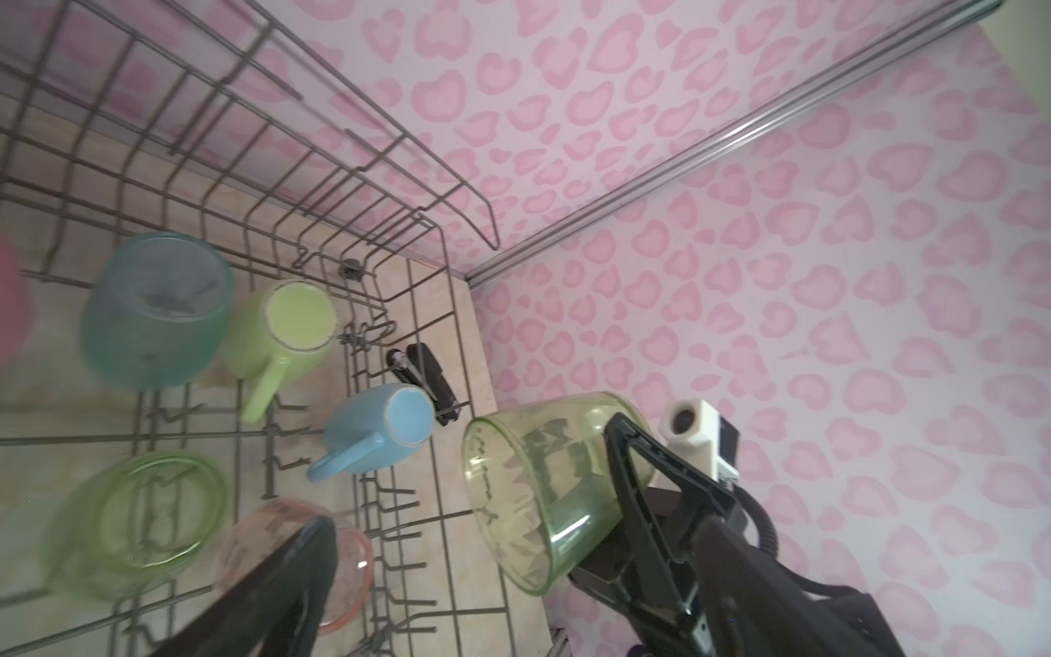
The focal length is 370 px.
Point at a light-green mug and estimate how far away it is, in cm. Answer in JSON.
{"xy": [285, 330], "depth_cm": 28.6}
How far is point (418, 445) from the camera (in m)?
0.36
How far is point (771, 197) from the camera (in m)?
0.65
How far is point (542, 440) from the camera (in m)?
0.18
